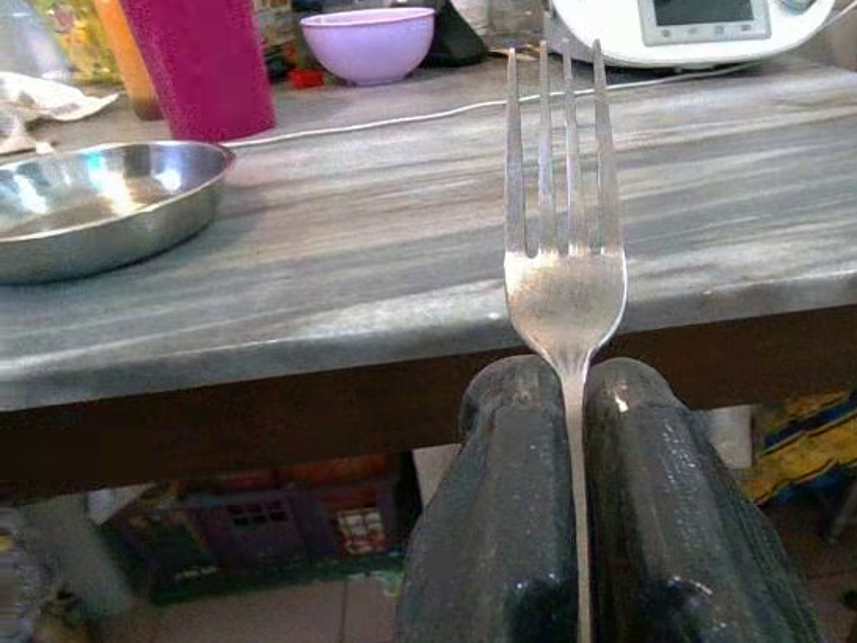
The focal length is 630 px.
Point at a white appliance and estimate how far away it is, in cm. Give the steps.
Location: (650, 21)
Opposite edges: (547, 22), (823, 22)
Apparent span = 823 − 547 = 276 px
True span ≈ 25.3 cm
Depth = focal length × true span ÷ apparent span = 630 × 25.3 ÷ 276 = 57.8 cm
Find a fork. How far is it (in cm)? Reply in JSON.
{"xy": [567, 284], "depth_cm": 12.1}
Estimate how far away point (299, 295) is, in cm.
26.7
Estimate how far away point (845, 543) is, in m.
0.96
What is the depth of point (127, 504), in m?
0.87
